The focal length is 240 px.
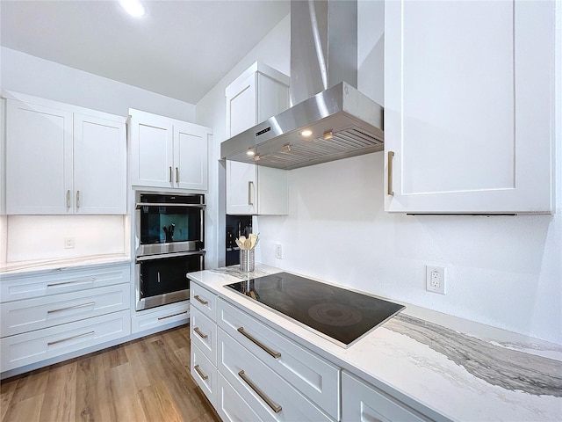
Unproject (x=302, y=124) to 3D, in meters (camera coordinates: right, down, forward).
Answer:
(0.09, -0.35, 0.97)

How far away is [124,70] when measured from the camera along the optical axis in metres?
2.56

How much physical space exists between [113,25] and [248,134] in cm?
176

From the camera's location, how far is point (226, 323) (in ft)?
4.37

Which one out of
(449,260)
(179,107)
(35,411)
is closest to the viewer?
(449,260)

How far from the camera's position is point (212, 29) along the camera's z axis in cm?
200

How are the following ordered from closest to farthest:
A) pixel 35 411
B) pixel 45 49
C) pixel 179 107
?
1. pixel 35 411
2. pixel 45 49
3. pixel 179 107

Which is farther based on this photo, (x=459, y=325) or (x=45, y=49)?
(x=45, y=49)

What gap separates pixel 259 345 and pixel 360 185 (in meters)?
1.00

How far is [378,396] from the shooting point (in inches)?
25.7

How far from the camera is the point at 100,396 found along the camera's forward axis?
1.70 meters

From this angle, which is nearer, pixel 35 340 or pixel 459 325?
pixel 459 325

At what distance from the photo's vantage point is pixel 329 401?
778 mm

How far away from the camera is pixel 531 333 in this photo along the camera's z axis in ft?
2.76

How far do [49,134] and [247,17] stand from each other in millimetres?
2026

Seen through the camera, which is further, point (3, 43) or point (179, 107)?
point (179, 107)

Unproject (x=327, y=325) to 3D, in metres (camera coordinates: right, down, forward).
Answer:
(0.18, 0.46, 0.94)

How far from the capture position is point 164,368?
6.58 ft

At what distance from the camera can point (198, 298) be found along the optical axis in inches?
64.2

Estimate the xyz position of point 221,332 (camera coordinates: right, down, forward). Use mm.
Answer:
(-345, 709, 1380)

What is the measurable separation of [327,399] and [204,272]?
1.26 metres

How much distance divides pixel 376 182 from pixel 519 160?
664 millimetres

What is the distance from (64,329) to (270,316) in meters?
2.21
